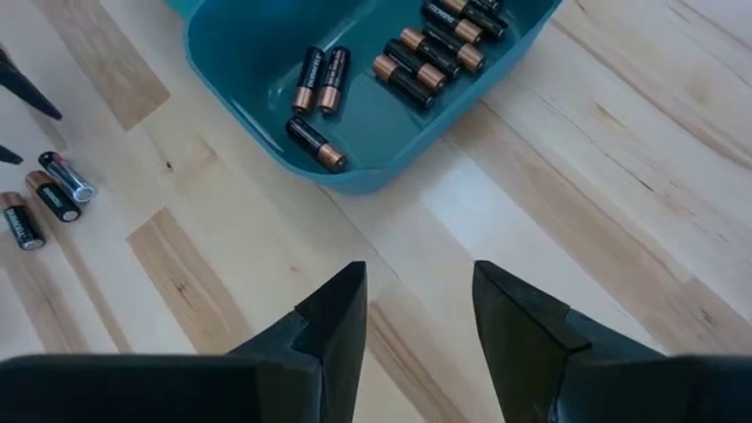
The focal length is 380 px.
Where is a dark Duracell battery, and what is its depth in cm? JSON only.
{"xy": [301, 133], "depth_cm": 25.9}
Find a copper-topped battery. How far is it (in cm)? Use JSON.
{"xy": [463, 33], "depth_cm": 25.8}
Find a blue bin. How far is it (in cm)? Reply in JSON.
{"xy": [249, 35], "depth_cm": 24.2}
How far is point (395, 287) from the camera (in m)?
0.242
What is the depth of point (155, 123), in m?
0.296
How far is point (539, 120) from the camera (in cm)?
25.4
